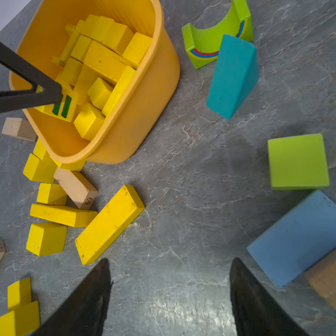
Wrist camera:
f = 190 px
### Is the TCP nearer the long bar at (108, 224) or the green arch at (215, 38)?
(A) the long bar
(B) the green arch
A

